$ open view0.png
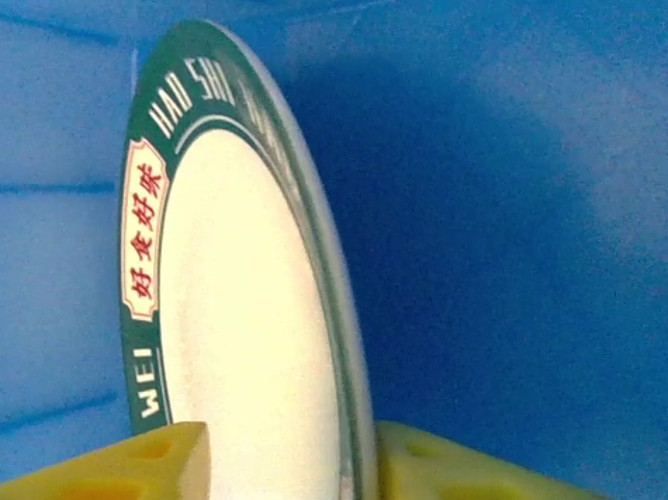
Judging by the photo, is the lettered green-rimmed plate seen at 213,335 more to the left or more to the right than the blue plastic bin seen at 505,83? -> Left.
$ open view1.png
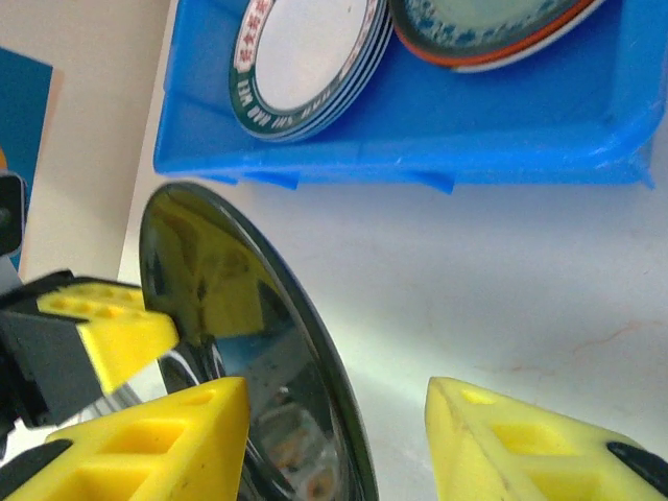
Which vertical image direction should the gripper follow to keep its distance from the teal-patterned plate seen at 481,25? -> Down.
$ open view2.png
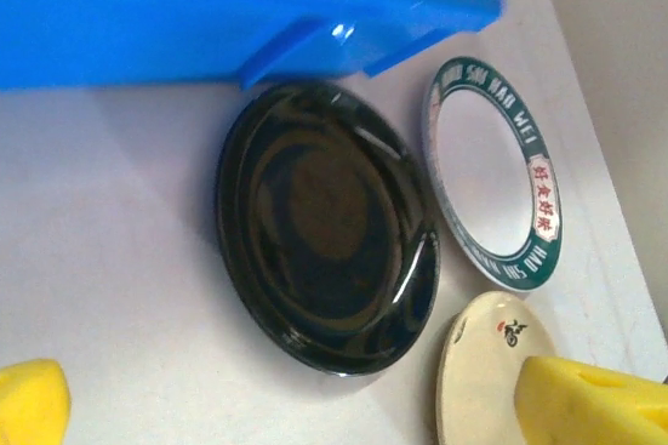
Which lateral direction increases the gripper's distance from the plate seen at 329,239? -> Left.
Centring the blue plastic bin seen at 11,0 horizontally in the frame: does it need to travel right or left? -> Right.
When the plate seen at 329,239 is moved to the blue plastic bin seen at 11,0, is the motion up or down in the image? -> Up.
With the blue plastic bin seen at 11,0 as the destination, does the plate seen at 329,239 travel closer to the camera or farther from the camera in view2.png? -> Closer.
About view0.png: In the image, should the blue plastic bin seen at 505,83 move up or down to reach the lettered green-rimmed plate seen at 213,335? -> Down.
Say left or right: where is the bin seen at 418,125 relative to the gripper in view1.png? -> Right.
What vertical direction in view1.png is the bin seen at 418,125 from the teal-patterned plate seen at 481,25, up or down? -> Down.
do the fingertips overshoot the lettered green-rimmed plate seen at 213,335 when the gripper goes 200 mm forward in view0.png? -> Yes.
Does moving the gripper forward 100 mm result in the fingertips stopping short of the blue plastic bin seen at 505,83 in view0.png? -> No.
